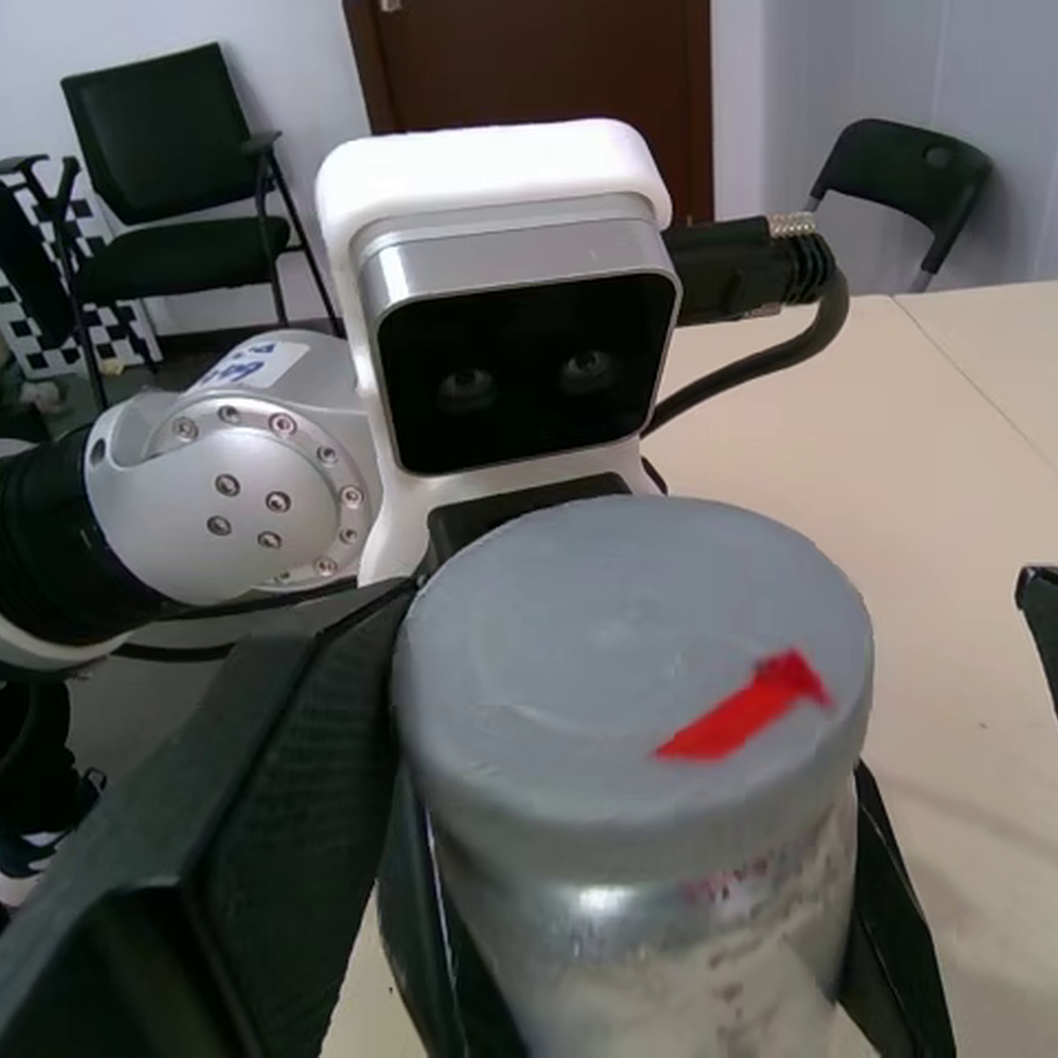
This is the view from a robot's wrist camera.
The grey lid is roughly four centimetres across.
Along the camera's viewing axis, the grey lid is eight centimetres out.
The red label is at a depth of eight centimetres.
